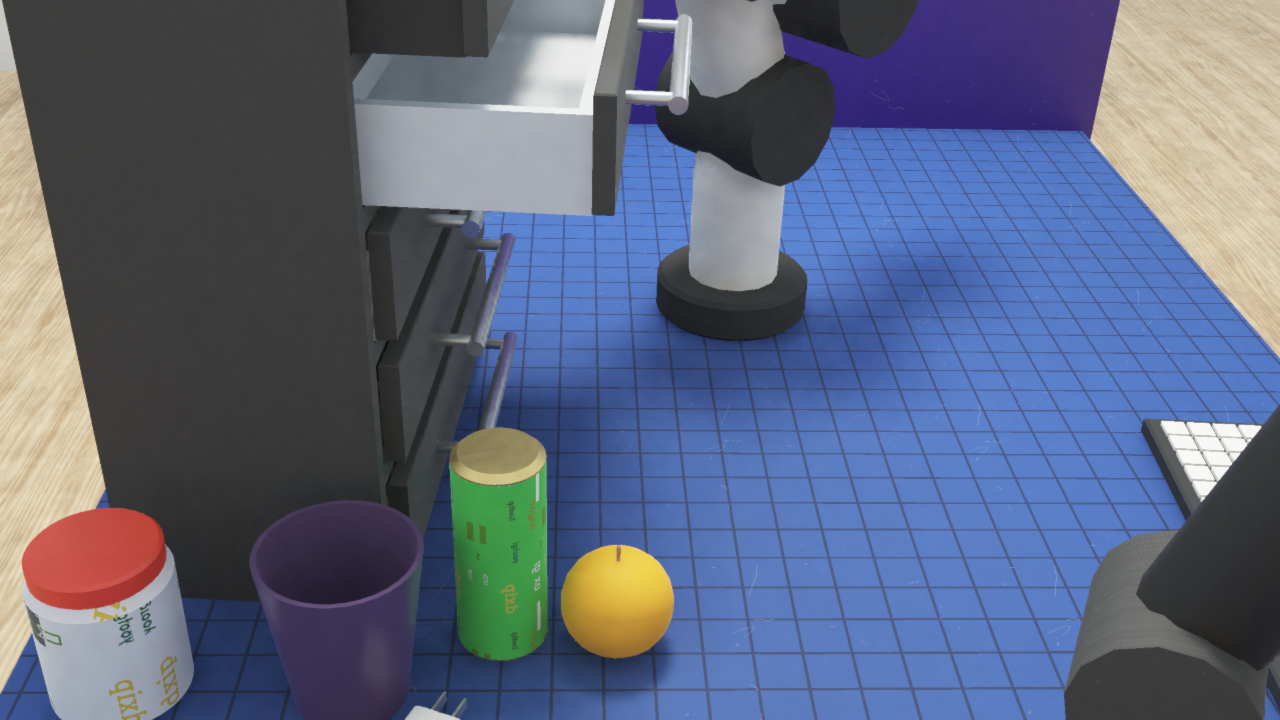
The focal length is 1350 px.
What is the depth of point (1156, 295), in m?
1.215
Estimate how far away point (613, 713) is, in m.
0.755
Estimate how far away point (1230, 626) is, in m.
0.500
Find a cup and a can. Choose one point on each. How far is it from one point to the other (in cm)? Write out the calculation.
Cup: pixel (348, 638), depth ≈ 69.0 cm
Can: pixel (500, 542), depth ≈ 73.8 cm
Difference in the image plane ≈ 8.4 cm
Depth difference = 73.8 - 69.0 = 4.8 cm
Straight-line distance = √(difference in the image plane² + depth difference²) = √(8.4² + 4.8²) = 9.7 cm
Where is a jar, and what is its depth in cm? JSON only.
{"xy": [107, 616], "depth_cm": 69.0}
